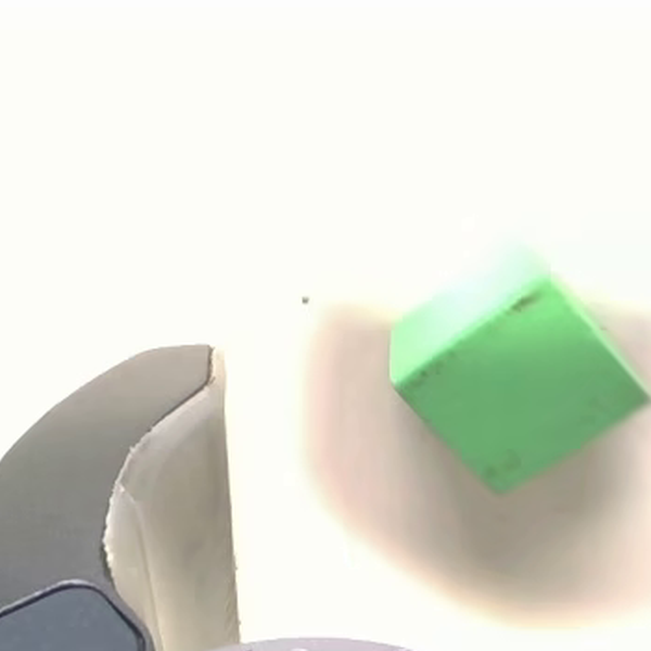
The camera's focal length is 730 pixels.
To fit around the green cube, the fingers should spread 4.0 centimetres.
